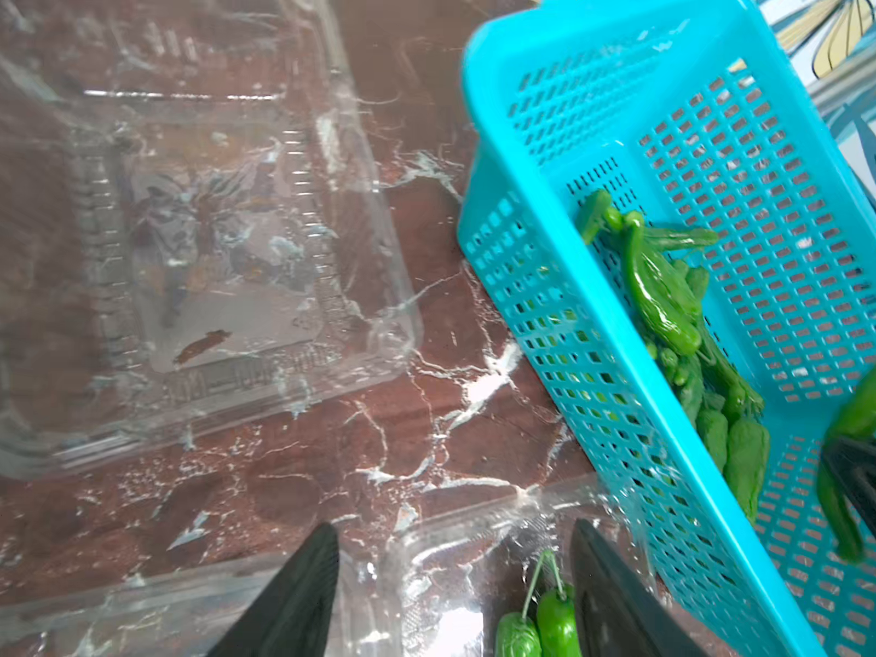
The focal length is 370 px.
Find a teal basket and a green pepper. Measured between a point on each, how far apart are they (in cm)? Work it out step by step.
Teal basket: pixel (648, 99), depth ≈ 29.1 cm
Green pepper: pixel (667, 320), depth ≈ 25.0 cm
Gap across the image ≈ 16.5 cm
Depth gap = 29.1 - 25.0 = 4.1 cm
Straight-line distance = √(gap across the image² + depth gap²) = √(16.5² + 4.1²) = 17.0 cm
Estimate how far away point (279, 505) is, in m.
0.169
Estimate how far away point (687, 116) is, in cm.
28.7
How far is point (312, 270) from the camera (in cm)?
19.8
